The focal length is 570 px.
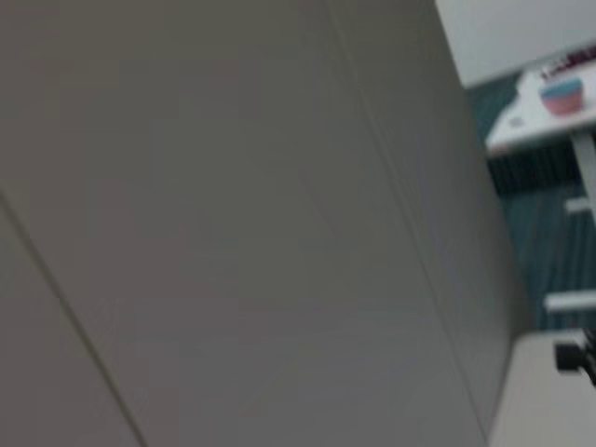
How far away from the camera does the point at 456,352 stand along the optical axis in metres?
0.712

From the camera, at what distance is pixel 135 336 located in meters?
0.310

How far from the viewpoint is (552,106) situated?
1334 mm

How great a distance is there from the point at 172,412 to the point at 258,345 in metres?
0.087

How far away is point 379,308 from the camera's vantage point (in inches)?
21.96

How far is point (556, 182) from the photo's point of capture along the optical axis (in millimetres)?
2644

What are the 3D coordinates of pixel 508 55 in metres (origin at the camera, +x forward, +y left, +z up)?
(2.847, -1.078, 0.849)

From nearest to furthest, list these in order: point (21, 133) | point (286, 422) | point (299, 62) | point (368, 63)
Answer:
1. point (21, 133)
2. point (286, 422)
3. point (299, 62)
4. point (368, 63)

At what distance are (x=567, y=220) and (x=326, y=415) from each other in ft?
7.287

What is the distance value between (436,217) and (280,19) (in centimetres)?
36.1

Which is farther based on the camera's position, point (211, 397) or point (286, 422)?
point (286, 422)

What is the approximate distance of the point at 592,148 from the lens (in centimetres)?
132.6

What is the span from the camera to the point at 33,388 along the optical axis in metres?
0.257

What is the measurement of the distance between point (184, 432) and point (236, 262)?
0.114 metres

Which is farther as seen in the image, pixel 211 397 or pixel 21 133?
pixel 211 397

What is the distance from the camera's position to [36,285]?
0.268m

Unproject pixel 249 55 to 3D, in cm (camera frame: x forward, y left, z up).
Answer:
(44.2, 3.3, 13.3)

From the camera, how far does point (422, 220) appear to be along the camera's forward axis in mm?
700

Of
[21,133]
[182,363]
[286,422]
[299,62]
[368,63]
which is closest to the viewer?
[21,133]

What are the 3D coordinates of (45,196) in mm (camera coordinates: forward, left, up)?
(278, 120, 14)

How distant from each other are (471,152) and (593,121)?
19.43 inches

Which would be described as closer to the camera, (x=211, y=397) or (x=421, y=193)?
(x=211, y=397)

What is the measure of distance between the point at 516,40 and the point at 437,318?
101.44 inches
